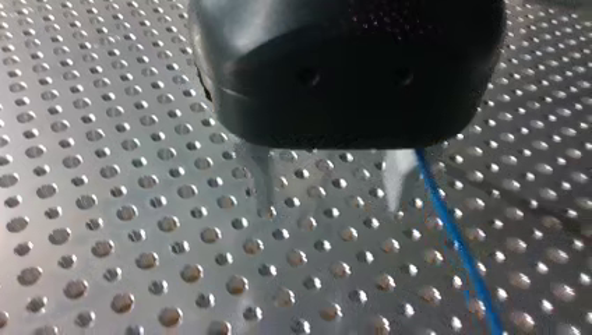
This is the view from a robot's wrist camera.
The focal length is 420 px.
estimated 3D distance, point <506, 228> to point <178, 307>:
6.3 in
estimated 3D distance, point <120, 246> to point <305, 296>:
3.3 in
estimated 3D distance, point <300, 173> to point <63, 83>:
5.9 in
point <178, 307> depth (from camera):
6.7 in
